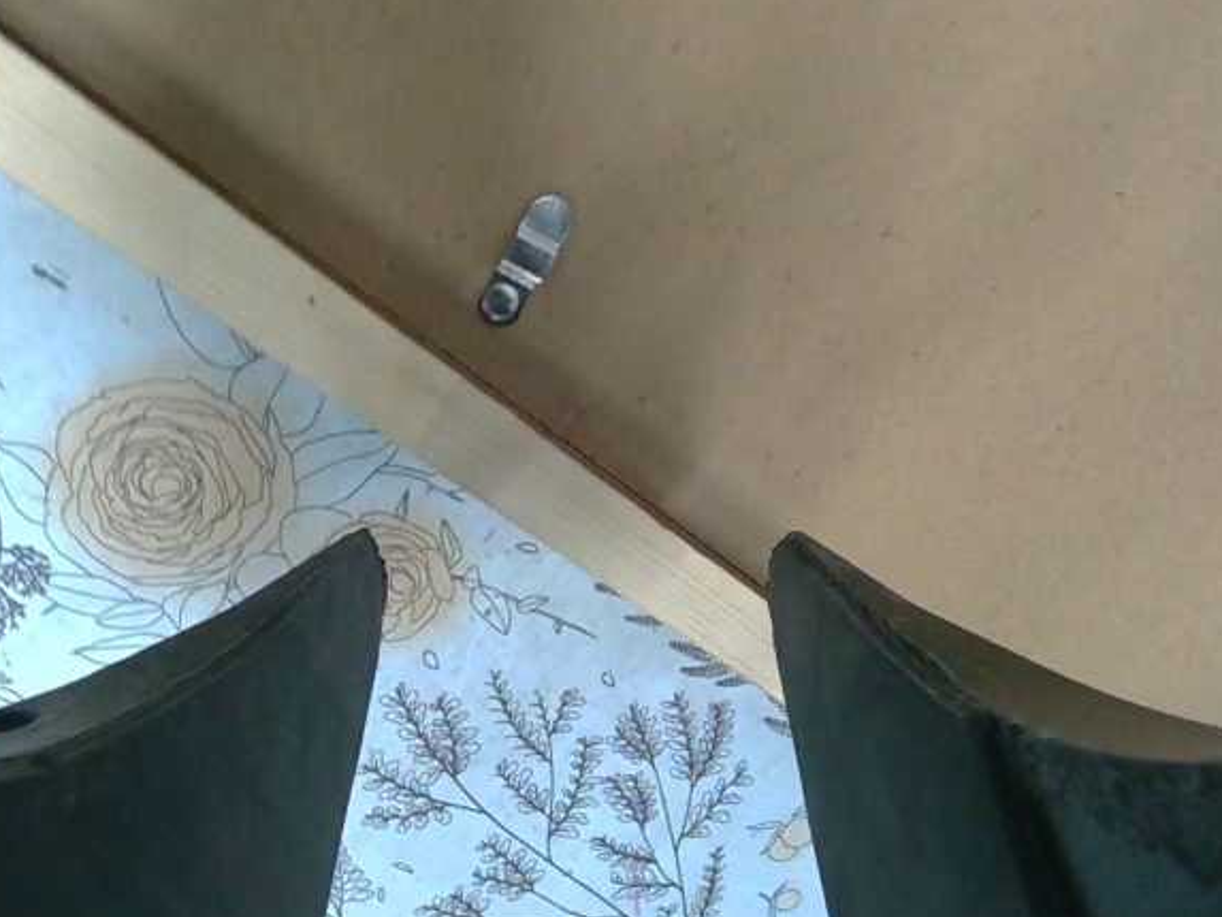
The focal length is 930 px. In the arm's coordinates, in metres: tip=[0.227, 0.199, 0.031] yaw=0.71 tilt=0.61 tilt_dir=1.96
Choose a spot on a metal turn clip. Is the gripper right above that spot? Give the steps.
Metal turn clip: pixel (547, 222)
Going straight down, the gripper lands at: (556, 521)
Gap right in the picture: about 0.000 m
Gap up in the picture: about 0.052 m
Picture right, in the arm's axes = (cos(yaw), sin(yaw)) = (cos(0.71), sin(0.71)) = (0.758, 0.652)
Picture up, in the arm's axes = (-sin(yaw), cos(yaw)) = (-0.652, 0.758)
Move = gap right * picture right + gap up * picture up = 0.000 * (0.758, 0.652) + 0.052 * (-0.652, 0.758) = (-0.034, 0.039) m
Target = tip + move = (0.227, 0.199) + (-0.034, 0.039) = (0.193, 0.238) m
Distance to move = sqrt((-0.034)^2 + 0.039^2) = 0.052 m
Lined up (within 0.02 m)? 0.052 >= 0.02, so no
